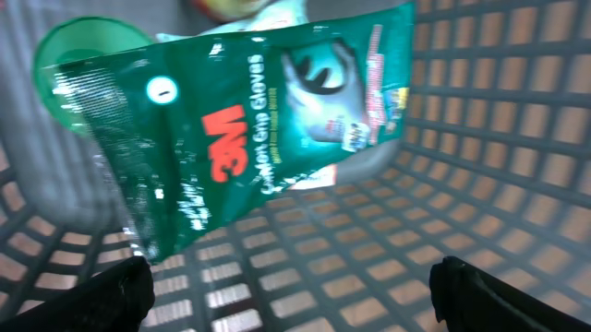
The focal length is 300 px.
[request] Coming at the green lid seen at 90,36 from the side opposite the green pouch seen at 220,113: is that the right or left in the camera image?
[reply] left
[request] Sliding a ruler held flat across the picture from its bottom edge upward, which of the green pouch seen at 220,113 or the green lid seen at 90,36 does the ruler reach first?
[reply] the green pouch
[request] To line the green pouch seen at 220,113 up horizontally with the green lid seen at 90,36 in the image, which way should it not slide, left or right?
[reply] right
